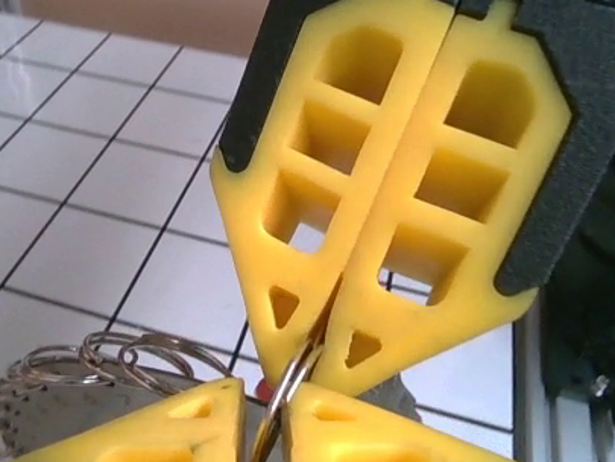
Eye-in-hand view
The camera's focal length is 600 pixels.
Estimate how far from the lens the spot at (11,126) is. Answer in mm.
The depth is 603 mm.
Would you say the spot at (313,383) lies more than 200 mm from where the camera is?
No
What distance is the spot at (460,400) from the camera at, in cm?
Depth: 44.3 cm.
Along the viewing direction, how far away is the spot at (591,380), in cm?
It's roughly 45.2 cm from the lens.
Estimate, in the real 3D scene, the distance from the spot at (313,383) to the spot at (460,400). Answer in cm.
Looks like 37.9 cm.
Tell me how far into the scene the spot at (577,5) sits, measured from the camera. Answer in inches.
The spot at (577,5) sits about 3.2 in away.
